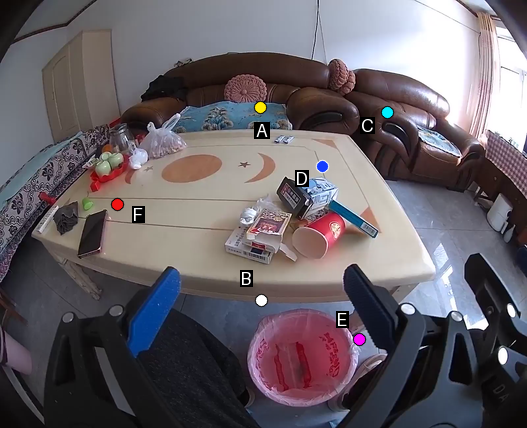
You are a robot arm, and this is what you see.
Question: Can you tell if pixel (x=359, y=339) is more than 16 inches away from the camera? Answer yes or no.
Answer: yes

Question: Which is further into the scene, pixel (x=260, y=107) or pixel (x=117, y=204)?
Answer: pixel (x=260, y=107)

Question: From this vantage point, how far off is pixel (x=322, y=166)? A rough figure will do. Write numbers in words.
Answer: twenty-five inches

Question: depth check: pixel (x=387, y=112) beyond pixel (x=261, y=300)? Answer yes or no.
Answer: yes

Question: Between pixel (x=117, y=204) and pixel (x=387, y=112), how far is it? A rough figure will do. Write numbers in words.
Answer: sixty-three inches

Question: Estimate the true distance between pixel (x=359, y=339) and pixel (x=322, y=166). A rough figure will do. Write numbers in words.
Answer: twenty-six inches

